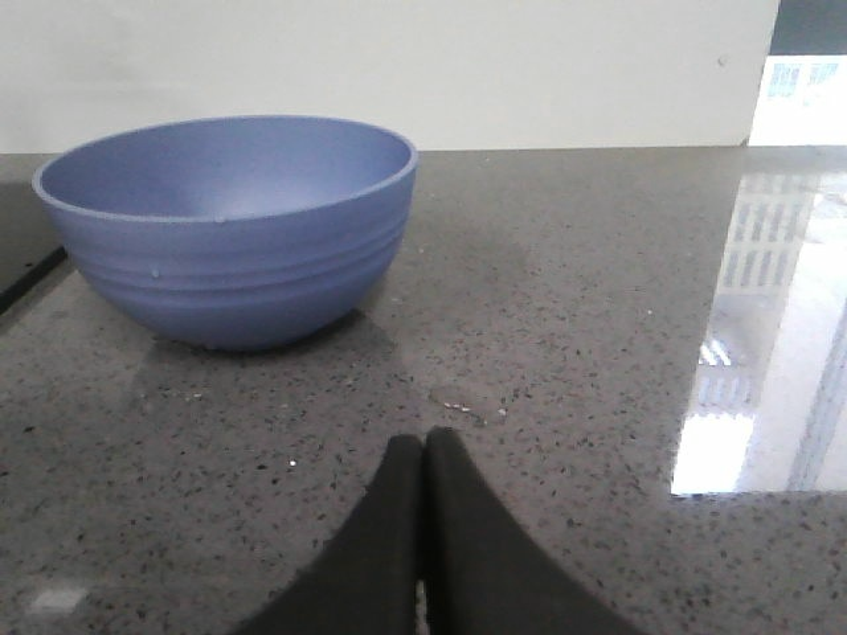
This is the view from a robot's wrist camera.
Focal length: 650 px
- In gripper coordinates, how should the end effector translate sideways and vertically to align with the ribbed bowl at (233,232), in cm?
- You'd move 5.9 centimeters left and 2.2 centimeters up.
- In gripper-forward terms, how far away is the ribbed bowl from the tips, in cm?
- 9.5 centimeters from the fingertips.
